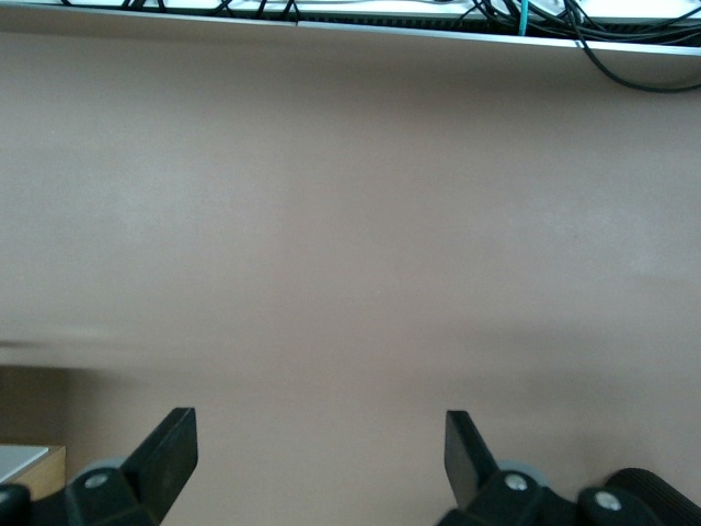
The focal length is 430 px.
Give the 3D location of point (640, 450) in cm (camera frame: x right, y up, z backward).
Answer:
(37.0, -24.0, -54.1)

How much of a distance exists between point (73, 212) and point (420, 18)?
503mm

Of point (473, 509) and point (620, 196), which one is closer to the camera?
point (473, 509)

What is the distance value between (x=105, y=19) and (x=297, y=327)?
0.453 m

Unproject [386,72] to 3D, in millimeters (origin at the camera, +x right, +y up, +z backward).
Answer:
(41, 240, -528)

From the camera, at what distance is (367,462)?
0.539m

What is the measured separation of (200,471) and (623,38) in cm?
76.9

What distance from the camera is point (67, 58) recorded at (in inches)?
20.69

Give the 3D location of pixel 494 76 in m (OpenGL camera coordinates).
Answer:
(0.177, 0.237, -0.528)

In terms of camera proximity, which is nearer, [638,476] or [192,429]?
[192,429]

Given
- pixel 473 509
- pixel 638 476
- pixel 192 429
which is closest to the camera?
pixel 473 509

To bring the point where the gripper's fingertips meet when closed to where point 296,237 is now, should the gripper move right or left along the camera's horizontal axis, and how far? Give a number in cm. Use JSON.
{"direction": "left", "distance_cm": 6.1}

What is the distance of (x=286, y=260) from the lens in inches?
21.02

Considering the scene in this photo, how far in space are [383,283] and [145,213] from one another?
314mm

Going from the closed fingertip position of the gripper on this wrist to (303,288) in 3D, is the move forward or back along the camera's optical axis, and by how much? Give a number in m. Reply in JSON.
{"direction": "forward", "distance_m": 0.371}

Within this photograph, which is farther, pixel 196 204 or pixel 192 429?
pixel 196 204

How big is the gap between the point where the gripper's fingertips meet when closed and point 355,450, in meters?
0.415

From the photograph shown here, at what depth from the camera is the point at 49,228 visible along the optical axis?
1.745 feet

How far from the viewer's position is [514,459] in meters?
0.539

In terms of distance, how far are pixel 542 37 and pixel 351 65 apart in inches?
9.75

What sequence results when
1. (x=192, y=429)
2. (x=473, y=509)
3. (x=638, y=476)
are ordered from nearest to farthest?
1. (x=473, y=509)
2. (x=192, y=429)
3. (x=638, y=476)

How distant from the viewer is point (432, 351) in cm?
53.7

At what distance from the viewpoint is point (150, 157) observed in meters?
0.530

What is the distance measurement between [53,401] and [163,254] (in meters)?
0.238

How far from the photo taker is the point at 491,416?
539mm

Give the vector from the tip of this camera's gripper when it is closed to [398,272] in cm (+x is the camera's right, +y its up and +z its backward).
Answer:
(6.7, 5.0, -37.1)

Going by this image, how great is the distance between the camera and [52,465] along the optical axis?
520mm
